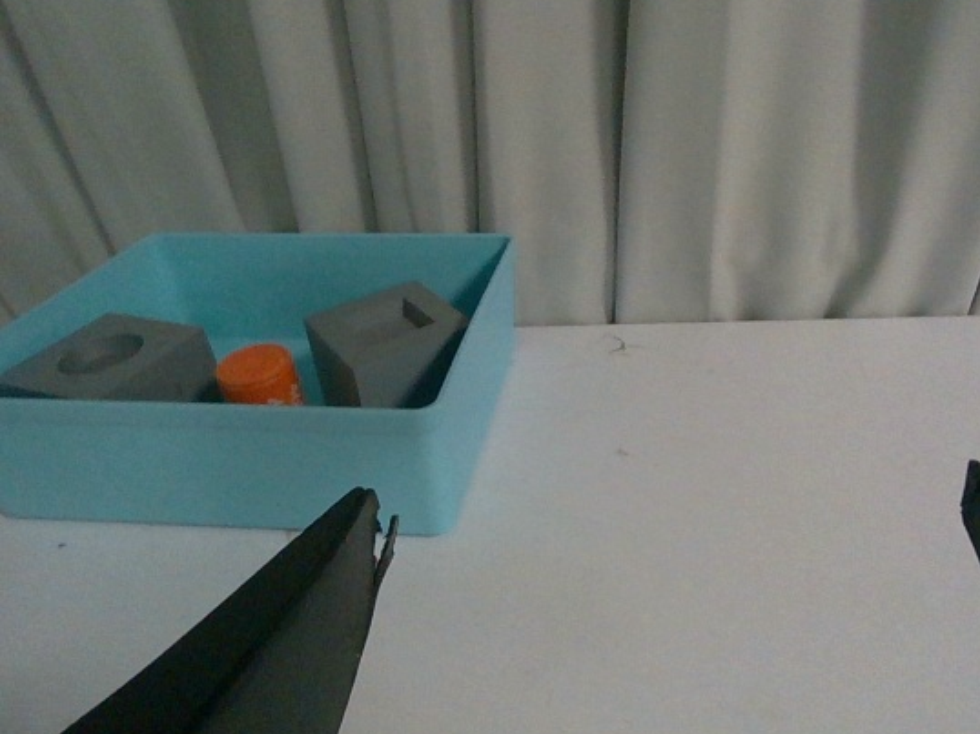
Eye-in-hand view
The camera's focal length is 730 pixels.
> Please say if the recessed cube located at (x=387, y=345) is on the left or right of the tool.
left
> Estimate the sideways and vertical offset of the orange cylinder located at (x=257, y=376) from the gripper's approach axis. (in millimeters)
left: 215 mm and down: 183 mm
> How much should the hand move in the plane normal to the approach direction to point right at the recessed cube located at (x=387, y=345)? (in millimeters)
left: 140 mm and down: 181 mm
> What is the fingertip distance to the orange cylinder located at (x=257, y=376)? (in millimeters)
roughly 415 mm
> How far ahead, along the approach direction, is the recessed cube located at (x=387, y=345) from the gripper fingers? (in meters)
roughly 0.338 m
